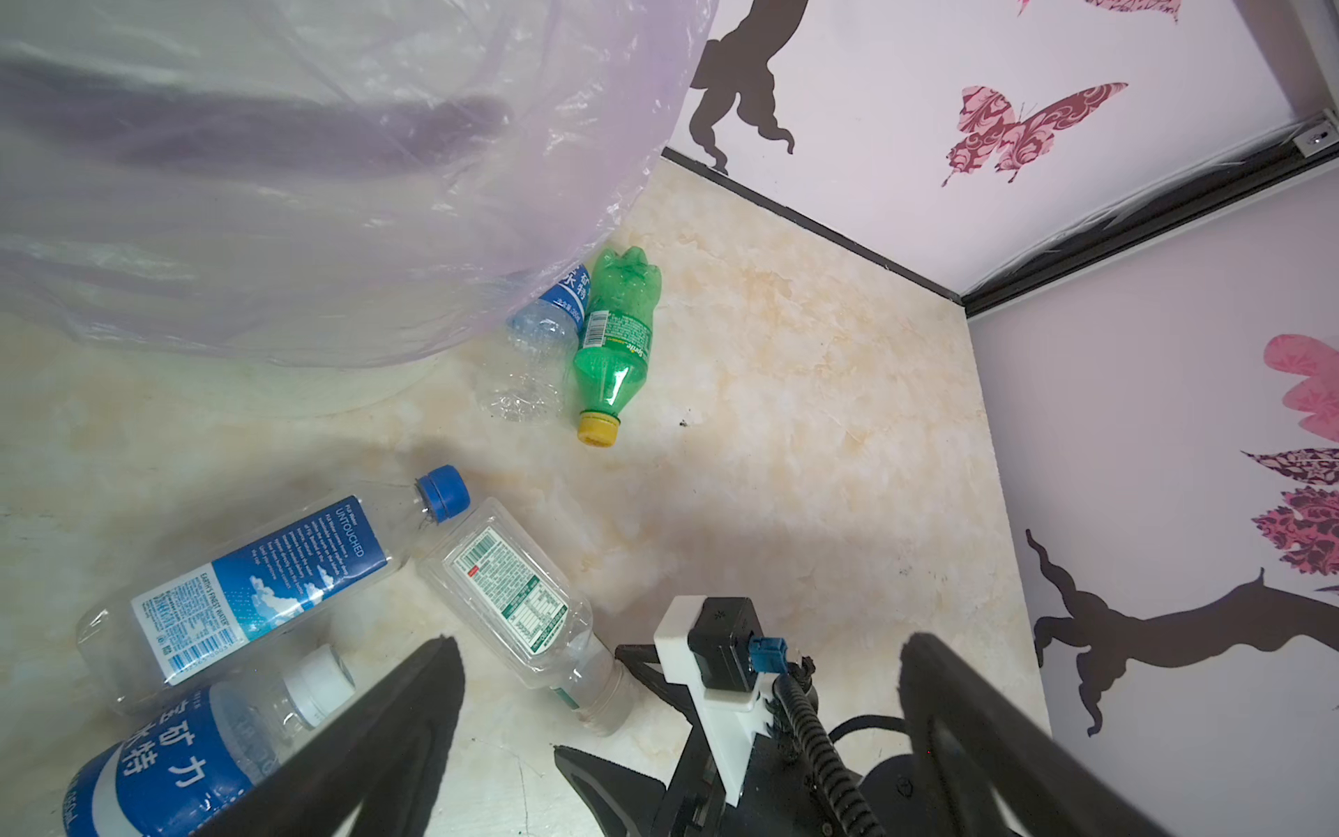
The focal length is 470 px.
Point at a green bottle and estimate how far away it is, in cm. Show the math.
Location: (611, 358)
Edges: (596, 446), (630, 248)
Size in the image = √((630 - 596)² + (446 - 248)²) = 201 px
Physical size ≈ 16.2 cm
Distance = focal length × physical size / size in the image = 470 × 16.2 / 201 = 37.9 cm
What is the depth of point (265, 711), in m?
0.224
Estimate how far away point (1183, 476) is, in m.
0.595
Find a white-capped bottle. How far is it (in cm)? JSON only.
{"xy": [490, 570], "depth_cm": 27.5}
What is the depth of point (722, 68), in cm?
49.8
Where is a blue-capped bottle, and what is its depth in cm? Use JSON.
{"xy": [174, 632], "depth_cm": 21.0}
